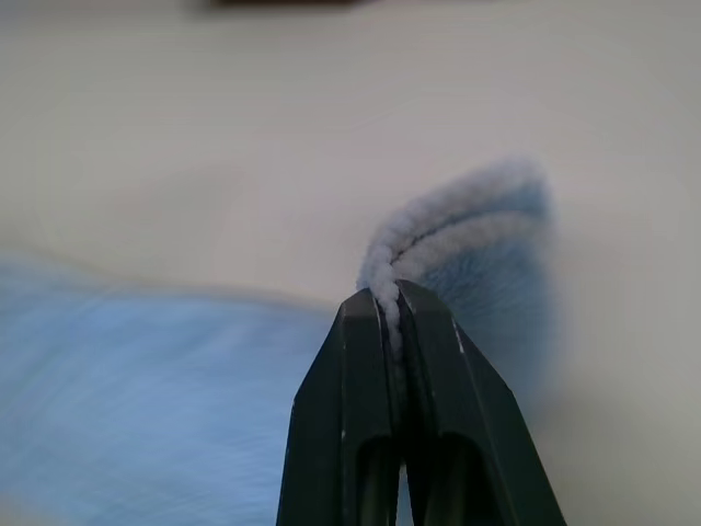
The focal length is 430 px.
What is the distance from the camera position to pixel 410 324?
0.074m

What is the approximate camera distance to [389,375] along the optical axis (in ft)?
0.230

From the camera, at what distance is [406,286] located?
0.086 metres

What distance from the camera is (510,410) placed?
62 millimetres

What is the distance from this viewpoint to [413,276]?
9.9cm

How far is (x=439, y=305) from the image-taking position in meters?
0.076

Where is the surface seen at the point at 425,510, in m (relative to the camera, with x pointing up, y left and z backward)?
(-0.037, -0.012, -0.064)

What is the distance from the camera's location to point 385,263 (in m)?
0.101

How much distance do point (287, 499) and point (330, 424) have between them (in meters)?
0.011

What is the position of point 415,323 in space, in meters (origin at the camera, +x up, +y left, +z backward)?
(-0.010, -0.012, -0.072)

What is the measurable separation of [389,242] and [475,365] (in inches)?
1.63

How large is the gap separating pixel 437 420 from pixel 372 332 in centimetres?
1.8

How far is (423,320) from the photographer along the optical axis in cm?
7.2

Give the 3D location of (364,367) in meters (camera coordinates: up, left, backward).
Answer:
(-0.016, -0.003, -0.065)

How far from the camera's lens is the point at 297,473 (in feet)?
0.184

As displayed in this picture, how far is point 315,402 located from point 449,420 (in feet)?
0.062
